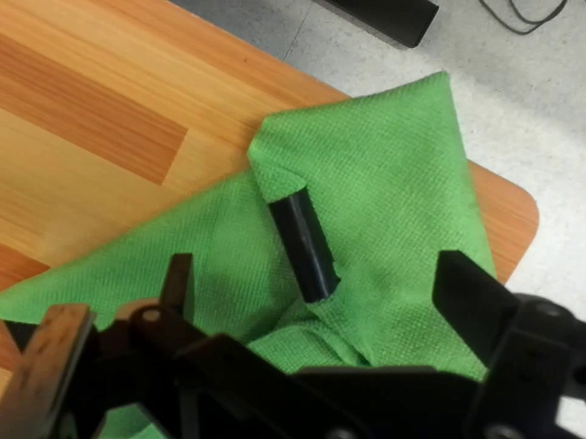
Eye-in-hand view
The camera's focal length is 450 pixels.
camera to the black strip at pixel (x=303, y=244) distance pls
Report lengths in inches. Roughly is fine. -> 8 inches
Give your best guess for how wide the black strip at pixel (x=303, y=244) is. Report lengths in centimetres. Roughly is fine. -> 2 centimetres
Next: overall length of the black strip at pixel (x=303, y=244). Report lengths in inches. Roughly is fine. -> 2 inches
